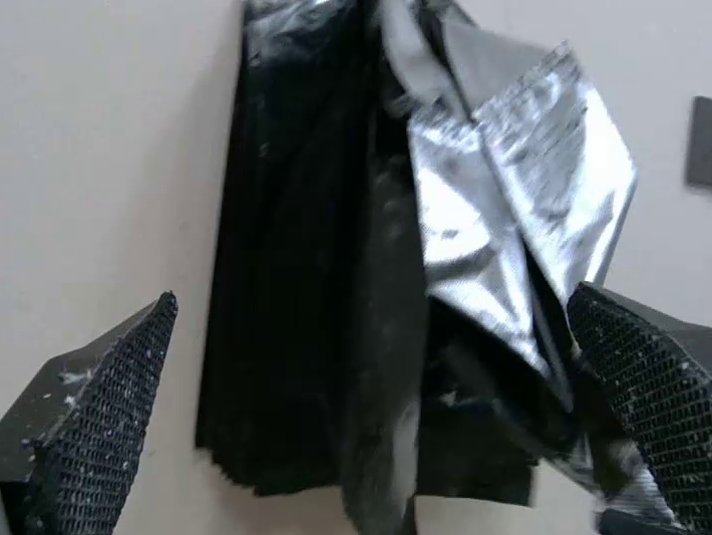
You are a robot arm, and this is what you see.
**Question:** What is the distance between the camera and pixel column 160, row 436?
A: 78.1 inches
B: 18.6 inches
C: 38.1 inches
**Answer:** B

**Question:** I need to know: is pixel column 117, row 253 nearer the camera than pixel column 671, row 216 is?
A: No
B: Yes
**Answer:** B

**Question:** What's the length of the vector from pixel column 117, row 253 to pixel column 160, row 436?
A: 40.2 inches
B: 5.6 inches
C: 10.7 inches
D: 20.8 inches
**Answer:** B

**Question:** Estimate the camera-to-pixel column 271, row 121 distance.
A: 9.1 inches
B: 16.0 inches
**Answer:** B

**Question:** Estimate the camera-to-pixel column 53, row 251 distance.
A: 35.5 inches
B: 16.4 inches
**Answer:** B

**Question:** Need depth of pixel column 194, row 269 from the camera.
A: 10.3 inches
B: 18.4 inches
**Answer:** B

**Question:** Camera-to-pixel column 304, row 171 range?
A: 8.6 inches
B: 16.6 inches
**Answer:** B

